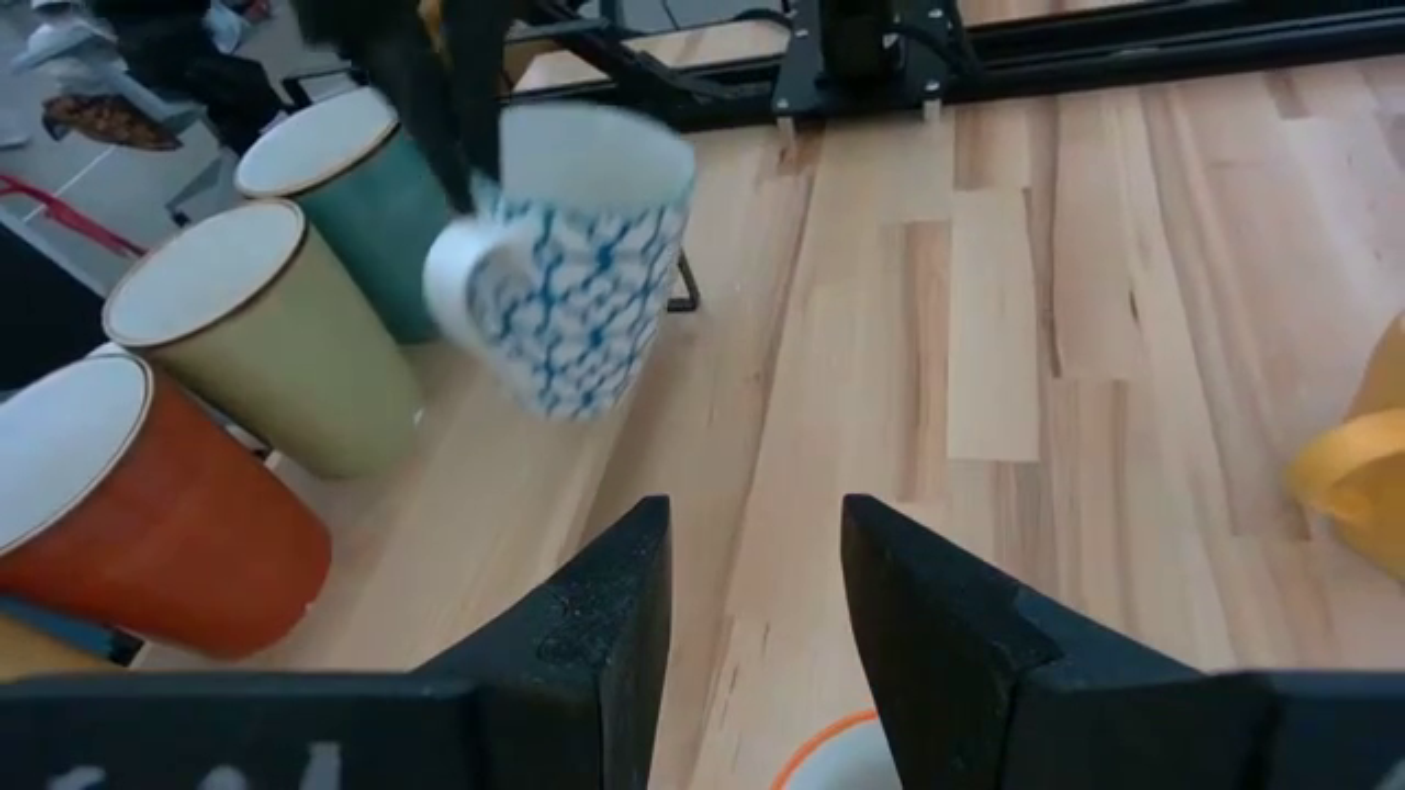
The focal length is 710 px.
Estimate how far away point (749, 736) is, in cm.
28.8
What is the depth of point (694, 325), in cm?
44.3
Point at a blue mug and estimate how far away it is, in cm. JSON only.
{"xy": [549, 271], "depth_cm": 23.3}
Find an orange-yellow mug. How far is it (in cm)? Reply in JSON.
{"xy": [1349, 468], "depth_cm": 22.3}
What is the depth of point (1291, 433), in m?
0.309
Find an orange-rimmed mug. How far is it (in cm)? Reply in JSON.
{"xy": [163, 540], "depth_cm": 26.1}
